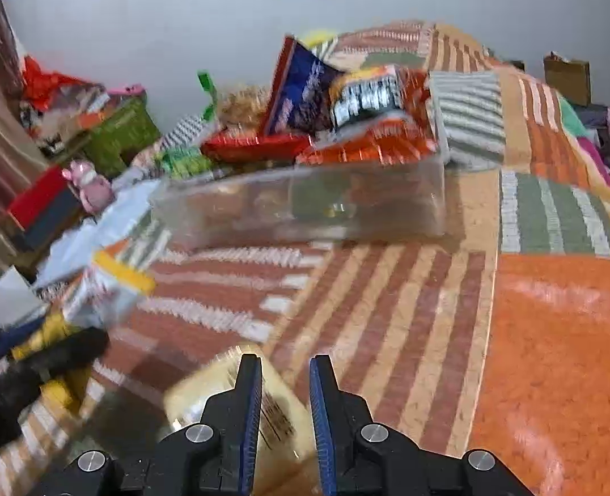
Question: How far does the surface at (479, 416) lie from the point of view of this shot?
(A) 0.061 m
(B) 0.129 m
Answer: (B) 0.129 m

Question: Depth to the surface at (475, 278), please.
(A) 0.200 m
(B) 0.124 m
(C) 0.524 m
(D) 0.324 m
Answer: (A) 0.200 m

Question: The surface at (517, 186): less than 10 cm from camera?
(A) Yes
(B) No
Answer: (B) No

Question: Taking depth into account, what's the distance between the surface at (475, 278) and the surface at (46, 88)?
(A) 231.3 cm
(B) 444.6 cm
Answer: (A) 231.3 cm

